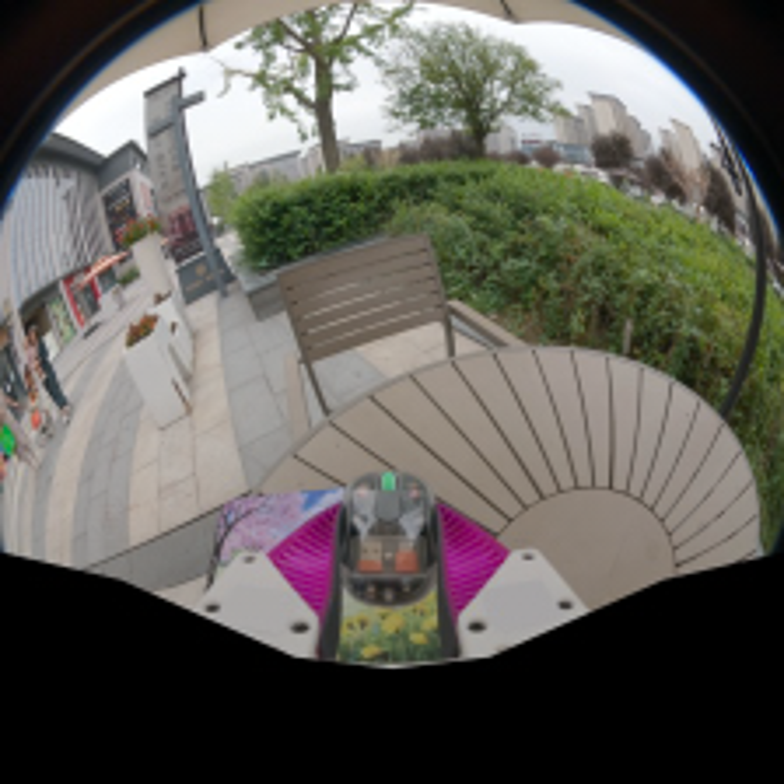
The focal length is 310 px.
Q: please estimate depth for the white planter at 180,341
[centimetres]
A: The white planter at 180,341 sits about 224.9 centimetres away.
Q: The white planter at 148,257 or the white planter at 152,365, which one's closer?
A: The white planter at 152,365, by the look of it.
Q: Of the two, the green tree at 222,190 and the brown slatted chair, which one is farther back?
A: The green tree is farther.
